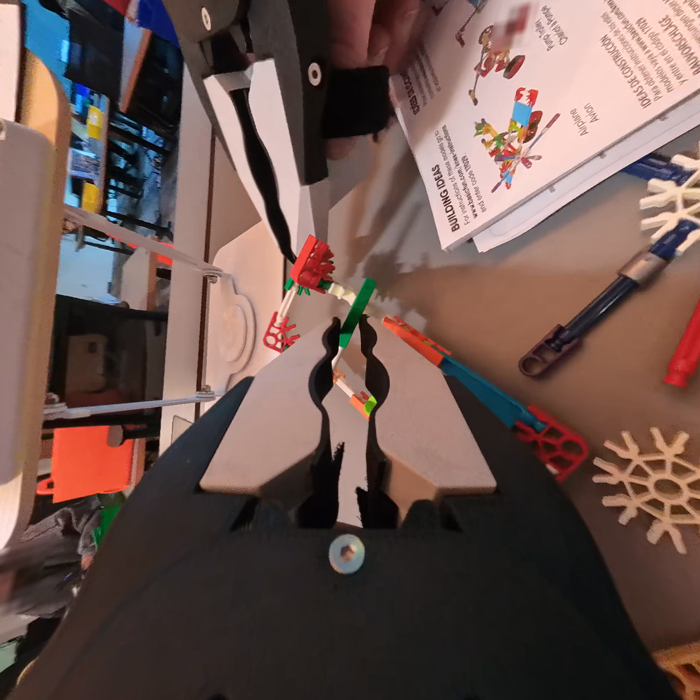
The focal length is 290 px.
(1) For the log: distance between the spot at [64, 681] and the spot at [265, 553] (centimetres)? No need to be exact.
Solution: 3cm
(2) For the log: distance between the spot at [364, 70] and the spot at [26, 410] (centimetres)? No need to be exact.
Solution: 26cm
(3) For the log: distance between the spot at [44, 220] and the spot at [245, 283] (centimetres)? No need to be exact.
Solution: 15cm
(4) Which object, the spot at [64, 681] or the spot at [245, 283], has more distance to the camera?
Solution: the spot at [245, 283]
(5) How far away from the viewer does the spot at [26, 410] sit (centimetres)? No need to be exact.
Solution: 18cm
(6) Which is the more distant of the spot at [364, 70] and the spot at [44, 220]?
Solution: the spot at [44, 220]
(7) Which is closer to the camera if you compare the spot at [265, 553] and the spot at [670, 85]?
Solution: the spot at [265, 553]
